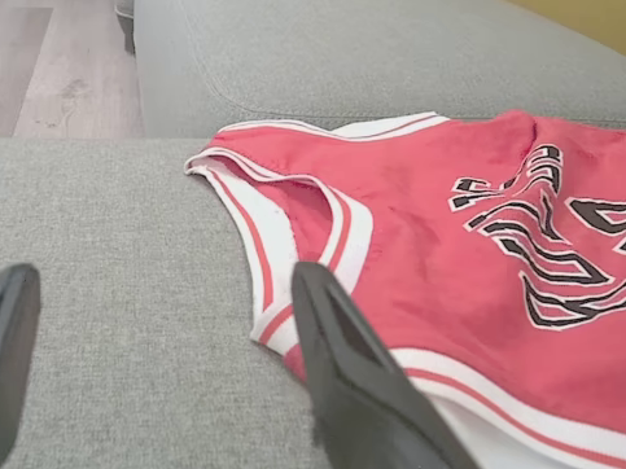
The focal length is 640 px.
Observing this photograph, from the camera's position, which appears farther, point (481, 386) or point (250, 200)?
point (250, 200)

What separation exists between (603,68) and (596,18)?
25.9cm

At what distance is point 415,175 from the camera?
14.81 inches

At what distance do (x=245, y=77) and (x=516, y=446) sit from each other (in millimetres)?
503

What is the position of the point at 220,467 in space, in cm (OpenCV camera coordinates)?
(-2.7, 7.0, 18.9)

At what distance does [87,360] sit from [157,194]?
0.430 feet

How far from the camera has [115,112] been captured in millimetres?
1372

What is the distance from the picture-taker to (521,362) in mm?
237

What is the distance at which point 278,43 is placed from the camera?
26.91 inches

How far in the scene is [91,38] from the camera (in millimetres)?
1823

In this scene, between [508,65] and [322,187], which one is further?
[508,65]

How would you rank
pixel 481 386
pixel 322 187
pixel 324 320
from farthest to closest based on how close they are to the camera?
pixel 322 187 > pixel 481 386 > pixel 324 320

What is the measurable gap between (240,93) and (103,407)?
0.453 meters

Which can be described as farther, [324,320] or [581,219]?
[581,219]

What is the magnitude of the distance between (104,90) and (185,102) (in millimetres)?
915

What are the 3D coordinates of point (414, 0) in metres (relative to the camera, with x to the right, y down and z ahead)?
(0.130, -0.312, 0.893)

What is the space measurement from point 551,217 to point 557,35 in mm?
603

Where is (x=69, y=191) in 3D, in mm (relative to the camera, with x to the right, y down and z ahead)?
(-127, -23, 318)

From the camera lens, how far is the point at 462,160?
1.323ft

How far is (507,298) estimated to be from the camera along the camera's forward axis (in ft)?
0.839

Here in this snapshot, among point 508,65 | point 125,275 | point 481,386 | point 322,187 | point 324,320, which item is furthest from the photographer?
point 508,65

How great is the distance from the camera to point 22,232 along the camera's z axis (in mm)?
276

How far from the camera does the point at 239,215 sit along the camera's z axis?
0.310 meters
